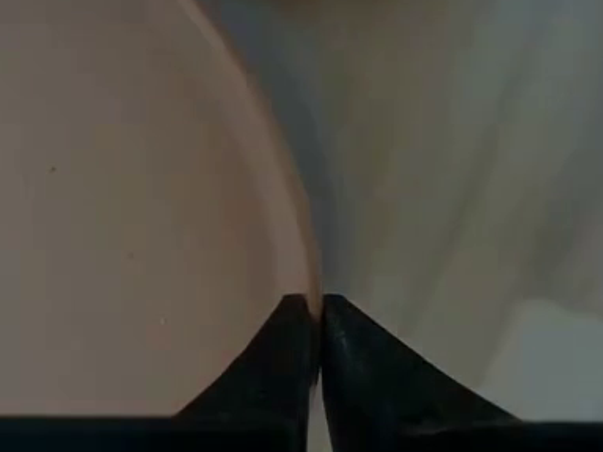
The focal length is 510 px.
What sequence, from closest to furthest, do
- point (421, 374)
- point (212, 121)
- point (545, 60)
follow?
point (421, 374), point (212, 121), point (545, 60)

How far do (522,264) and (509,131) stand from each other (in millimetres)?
47

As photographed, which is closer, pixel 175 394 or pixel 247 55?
pixel 175 394

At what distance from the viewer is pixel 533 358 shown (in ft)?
0.618

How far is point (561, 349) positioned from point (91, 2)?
0.615ft

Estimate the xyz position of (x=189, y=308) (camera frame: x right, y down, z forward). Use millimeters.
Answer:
(-33, 24, 145)

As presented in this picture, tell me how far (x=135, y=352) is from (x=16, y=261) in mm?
47

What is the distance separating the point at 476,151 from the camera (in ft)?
0.599

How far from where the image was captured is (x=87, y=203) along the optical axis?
0.474 feet

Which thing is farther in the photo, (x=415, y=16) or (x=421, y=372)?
(x=415, y=16)

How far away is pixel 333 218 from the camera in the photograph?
19.6 centimetres

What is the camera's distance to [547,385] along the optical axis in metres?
0.189

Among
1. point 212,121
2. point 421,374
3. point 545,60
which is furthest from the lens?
point 545,60

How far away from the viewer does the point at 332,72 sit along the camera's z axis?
188 millimetres

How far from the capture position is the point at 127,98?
13.4 cm

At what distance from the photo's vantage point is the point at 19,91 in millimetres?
138

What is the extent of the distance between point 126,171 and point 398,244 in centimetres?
10.2

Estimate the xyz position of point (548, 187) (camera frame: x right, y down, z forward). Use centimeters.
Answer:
(8.5, -1.3, 18.0)

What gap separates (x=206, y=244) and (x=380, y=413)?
85 mm

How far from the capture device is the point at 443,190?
18.6 centimetres

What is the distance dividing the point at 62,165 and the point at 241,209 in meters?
0.055

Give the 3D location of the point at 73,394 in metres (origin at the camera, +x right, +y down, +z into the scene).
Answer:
(-0.073, 0.054, 0.158)

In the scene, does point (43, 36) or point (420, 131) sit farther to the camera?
point (420, 131)
